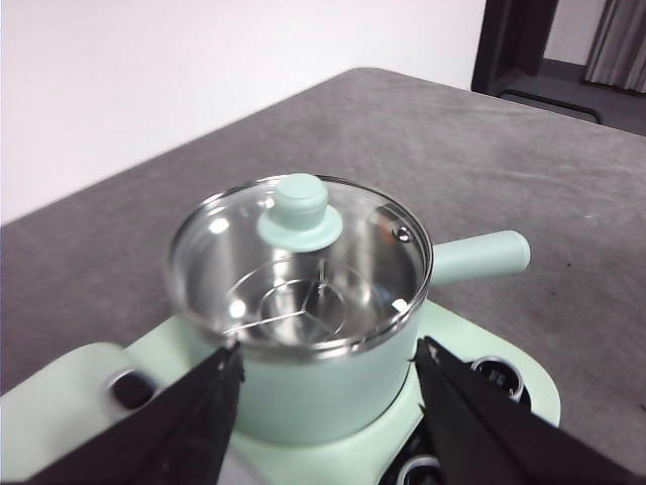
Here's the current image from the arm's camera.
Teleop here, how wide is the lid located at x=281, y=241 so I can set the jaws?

roughly 102 mm

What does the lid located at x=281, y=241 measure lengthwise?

roughly 155 mm

